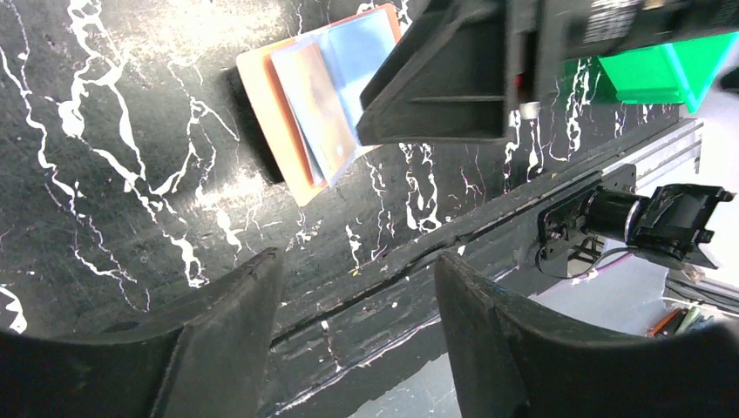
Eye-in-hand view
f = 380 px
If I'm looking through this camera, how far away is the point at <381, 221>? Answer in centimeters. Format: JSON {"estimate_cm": 35.3}
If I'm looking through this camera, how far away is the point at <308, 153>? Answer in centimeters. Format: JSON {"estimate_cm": 25.5}
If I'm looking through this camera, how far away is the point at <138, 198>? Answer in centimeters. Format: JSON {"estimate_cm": 25.3}
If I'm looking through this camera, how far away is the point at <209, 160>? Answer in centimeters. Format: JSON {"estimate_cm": 26.9}
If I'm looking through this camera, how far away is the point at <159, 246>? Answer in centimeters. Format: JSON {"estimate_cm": 26.6}
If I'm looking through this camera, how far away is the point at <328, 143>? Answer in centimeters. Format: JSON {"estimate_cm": 26.8}
